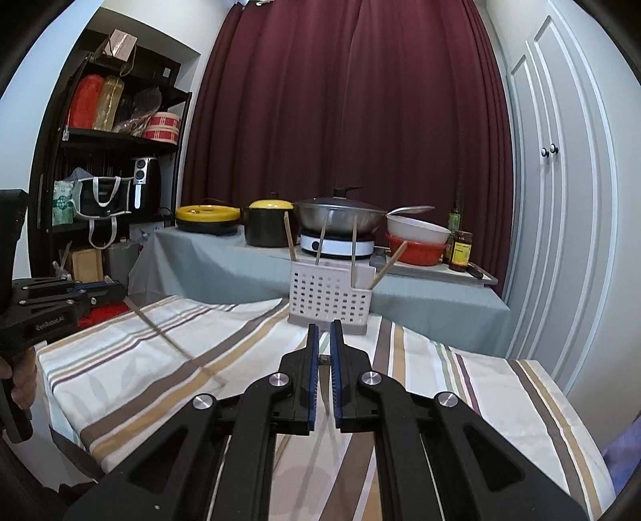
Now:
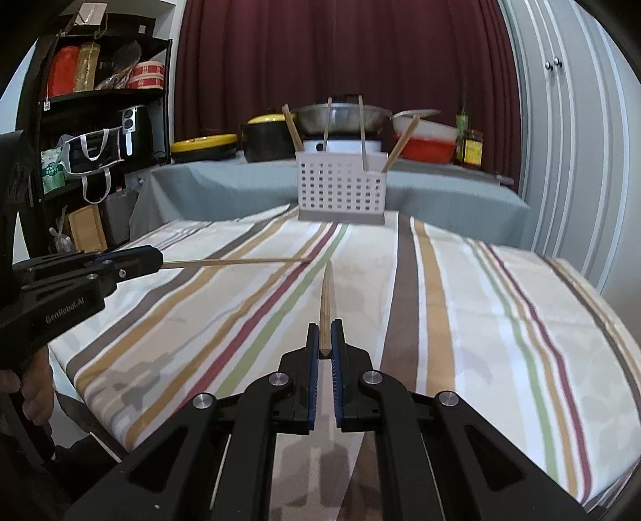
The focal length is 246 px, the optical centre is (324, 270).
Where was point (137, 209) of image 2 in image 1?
[138, 264]
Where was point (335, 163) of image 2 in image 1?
[325, 277]
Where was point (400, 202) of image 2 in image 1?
[384, 307]
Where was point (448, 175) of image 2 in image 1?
[434, 279]
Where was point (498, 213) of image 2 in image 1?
[477, 318]
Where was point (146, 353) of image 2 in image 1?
hidden
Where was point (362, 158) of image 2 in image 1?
[350, 274]
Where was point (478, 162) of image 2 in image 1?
[464, 264]
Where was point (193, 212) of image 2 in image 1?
[191, 284]
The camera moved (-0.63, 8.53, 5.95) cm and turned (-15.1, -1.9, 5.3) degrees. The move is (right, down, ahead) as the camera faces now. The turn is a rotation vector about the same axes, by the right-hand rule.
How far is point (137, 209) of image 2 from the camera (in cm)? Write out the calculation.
Same point in image 1: (138, 264)
Lens distortion: too large to triangulate
Estimated depth: about 80.3 cm
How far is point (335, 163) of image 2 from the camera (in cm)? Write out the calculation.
Same point in image 1: (325, 277)
Lens distortion: too large to triangulate
Estimated depth: about 44.5 cm
